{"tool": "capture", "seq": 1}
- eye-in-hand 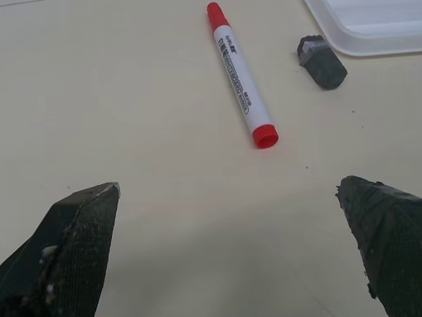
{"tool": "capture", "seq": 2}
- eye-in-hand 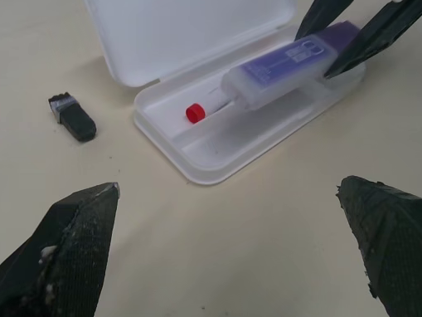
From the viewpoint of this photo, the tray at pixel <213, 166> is 216 mm away.
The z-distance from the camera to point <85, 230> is 74 mm.
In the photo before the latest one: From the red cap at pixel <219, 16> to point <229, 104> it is 76 mm.
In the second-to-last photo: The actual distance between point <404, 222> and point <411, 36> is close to 204 mm.
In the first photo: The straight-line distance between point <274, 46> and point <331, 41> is 44 mm.
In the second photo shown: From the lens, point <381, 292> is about 80 mm away.
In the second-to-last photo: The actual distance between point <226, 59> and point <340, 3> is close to 128 mm.
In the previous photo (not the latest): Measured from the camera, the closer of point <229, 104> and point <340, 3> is point <229, 104>.
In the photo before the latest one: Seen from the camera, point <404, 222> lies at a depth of 72 mm.
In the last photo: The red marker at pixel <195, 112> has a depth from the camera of 235 mm.
